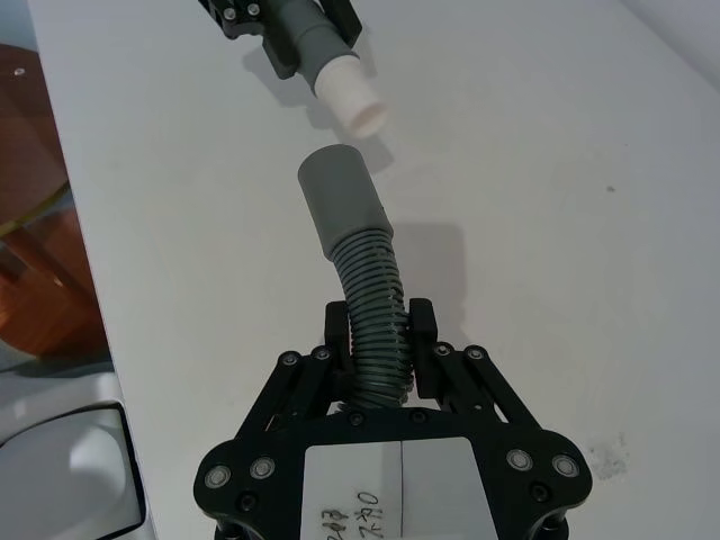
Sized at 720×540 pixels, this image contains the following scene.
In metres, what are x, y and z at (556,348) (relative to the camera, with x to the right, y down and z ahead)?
(0.100, 0.041, 0.228)

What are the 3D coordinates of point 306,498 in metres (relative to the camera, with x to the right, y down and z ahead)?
(-0.012, 0.049, 0.094)

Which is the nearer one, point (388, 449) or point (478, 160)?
point (388, 449)

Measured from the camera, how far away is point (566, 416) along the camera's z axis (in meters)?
0.214

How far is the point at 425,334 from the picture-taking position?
0.151 metres

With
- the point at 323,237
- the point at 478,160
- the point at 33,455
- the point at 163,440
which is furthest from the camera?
the point at 33,455

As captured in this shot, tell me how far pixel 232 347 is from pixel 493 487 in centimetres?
16.4

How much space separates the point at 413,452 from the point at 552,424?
0.139 m

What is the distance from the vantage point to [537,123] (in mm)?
290

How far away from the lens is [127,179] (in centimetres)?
27.1

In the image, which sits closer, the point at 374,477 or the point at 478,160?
the point at 374,477

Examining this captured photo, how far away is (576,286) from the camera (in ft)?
0.793

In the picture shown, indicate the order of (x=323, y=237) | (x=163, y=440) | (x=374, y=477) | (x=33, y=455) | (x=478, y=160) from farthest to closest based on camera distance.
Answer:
(x=33, y=455) → (x=478, y=160) → (x=163, y=440) → (x=323, y=237) → (x=374, y=477)

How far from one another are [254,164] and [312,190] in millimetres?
117

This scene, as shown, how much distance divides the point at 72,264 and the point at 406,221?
2.941 ft

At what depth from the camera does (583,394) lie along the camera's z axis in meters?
0.218

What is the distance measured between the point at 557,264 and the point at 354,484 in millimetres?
194

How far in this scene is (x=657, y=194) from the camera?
0.266m

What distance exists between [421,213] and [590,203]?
10.2 centimetres

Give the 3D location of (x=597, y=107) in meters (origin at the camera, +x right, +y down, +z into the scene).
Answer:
(0.159, -0.109, 0.295)

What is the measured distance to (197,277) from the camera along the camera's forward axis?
0.244m

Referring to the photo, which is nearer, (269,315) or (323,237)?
(323,237)

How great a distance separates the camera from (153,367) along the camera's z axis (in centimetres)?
22.4
